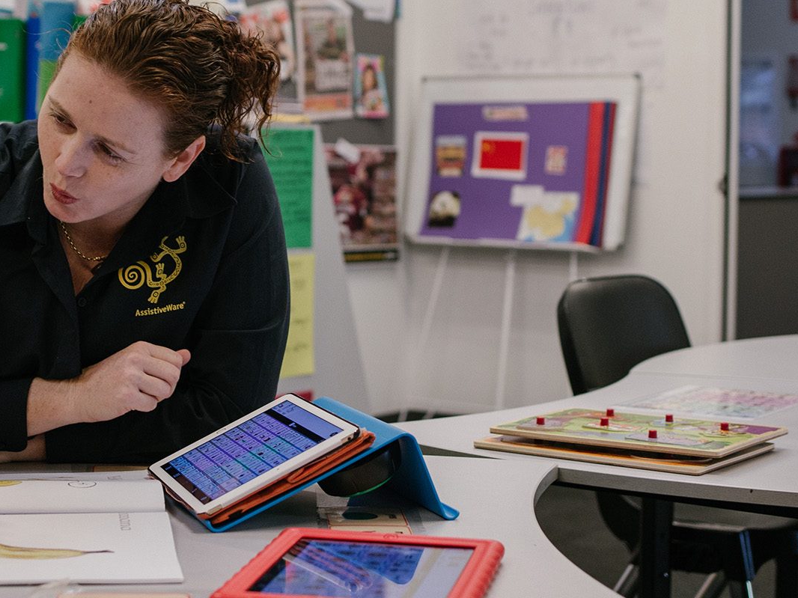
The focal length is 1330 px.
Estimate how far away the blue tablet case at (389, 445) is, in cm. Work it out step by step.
Opposite edges: (200, 523), (457, 510)
Actual size ≈ 26.4 cm
Apparent size = √((457 - 200)² + (523 - 510)²) = 257 px
Depth = focal length × actual size / apparent size = 1330 × 26.4 / 257 = 136.6 cm
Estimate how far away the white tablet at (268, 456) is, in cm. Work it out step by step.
Opposite edges: (175, 499), (330, 412)
Actual size ≈ 18.9 cm
Apparent size = √((330 - 175)² + (499 - 412)²) = 178 px
Depth = focal length × actual size / apparent size = 1330 × 18.9 / 178 = 141.2 cm
